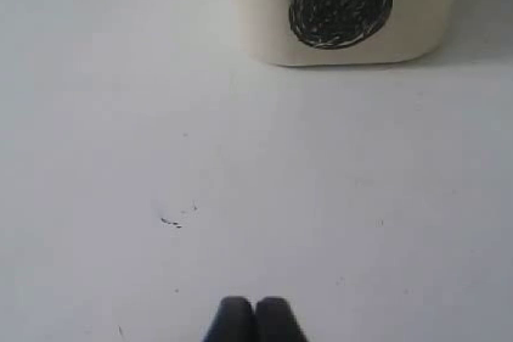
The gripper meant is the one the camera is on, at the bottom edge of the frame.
quick check: the circle bin at (345, 38) left or right of the tool tip
=> right
Tell me whether the jaws would still fall short of the circle bin at (345, 38) once pushed 0.7 metres along their axis. Return a boolean.
=> false
From the gripper's perspective, how far above or below its aim is the circle bin at (345, 38) (metres)?
=> 0.023 up
